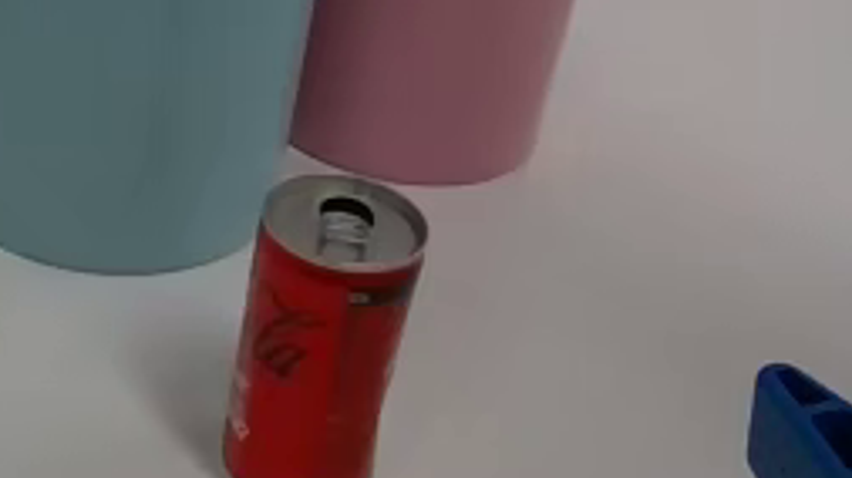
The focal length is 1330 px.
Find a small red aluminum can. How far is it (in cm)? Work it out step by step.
Location: (331, 287)
Endpoints: (243, 330), (391, 363)
Apparent span = sqrt((391 - 243)^2 + (363 - 330)^2) = 152 px
Physical span: about 4.7 cm
Distance = focal length * physical span / apparent span = 1330 * 4.7 / 152 = 41.1 cm
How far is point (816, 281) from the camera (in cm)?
59.4
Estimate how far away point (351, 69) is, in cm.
61.5
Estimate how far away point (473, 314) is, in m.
0.54
